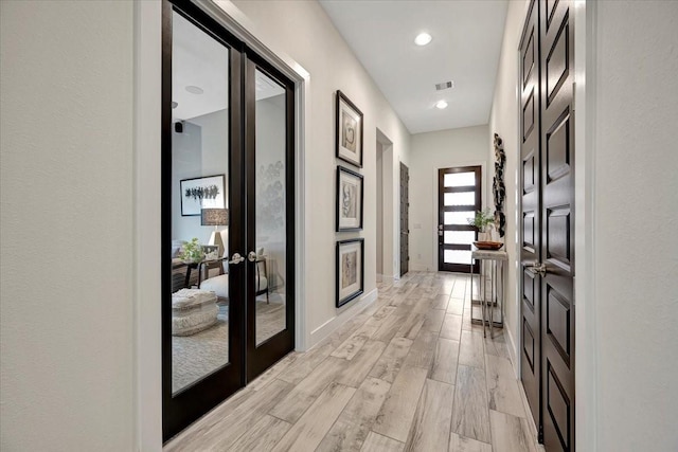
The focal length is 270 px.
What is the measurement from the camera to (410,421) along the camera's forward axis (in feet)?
4.83

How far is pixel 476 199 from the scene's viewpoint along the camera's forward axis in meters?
5.75

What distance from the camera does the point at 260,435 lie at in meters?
1.37

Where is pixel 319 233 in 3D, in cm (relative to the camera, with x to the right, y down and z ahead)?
(-18, 7, 249)

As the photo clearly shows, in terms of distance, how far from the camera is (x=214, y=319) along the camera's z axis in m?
1.63

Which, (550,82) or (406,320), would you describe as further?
(406,320)

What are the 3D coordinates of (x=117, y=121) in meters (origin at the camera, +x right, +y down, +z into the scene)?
(-0.83, -0.39, 1.03)

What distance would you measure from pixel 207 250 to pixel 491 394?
6.40 feet

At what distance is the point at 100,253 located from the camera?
3.20 ft

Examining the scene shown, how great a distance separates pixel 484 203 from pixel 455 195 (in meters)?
0.61

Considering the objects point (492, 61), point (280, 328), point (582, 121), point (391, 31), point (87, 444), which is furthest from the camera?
point (492, 61)

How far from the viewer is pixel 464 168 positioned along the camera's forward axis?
5.83 metres

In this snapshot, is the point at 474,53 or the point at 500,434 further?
the point at 474,53

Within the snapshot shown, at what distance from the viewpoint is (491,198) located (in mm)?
5375

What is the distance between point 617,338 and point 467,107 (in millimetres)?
5037

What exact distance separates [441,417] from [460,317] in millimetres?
1852

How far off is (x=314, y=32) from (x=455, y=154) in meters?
4.41

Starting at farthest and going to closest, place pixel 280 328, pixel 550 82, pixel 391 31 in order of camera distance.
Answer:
pixel 391 31, pixel 280 328, pixel 550 82

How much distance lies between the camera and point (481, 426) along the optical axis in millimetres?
1446

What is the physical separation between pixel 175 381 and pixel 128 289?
23.3 inches

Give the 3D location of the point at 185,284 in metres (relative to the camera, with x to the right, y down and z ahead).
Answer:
(-0.81, 0.31, 1.45)

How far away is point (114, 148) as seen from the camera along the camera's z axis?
40.4 inches

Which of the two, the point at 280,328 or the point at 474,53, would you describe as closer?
the point at 280,328
